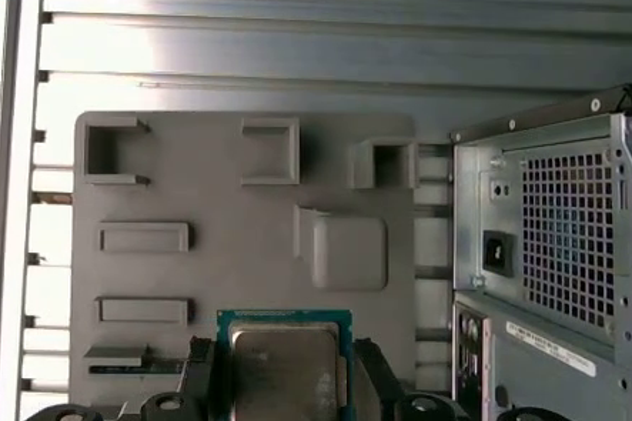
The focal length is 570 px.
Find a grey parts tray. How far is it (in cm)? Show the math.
Position in the image: (207, 213)
Edge pixels: (73, 259), (413, 259)
Size in the image = 413 - 73 = 340 px
True size ≈ 21.6 cm
Depth = focal length · true size / size in the image = 570 · 21.6 / 340 = 36.2 cm
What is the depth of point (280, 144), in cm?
36.2
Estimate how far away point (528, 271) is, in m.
0.293
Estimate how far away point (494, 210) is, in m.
0.335
